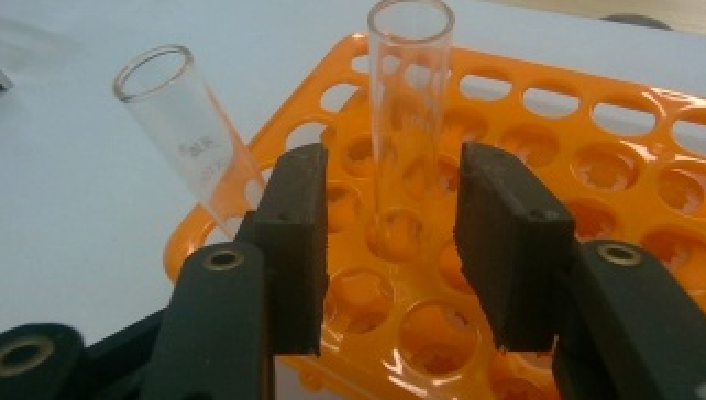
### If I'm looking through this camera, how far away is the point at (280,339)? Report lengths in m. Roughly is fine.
Seen from the camera, the point at (280,339) lies at a depth of 0.08 m.

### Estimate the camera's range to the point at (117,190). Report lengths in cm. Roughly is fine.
The point at (117,190) sits 23 cm from the camera.

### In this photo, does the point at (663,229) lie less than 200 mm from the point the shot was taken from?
Yep

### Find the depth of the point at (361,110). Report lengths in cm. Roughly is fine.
Seen from the camera, the point at (361,110) lies at a depth of 17 cm.

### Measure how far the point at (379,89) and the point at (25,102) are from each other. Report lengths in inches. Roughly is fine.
Measured point to point, the point at (379,89) and the point at (25,102) are 12 in apart.

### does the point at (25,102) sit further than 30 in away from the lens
Nope

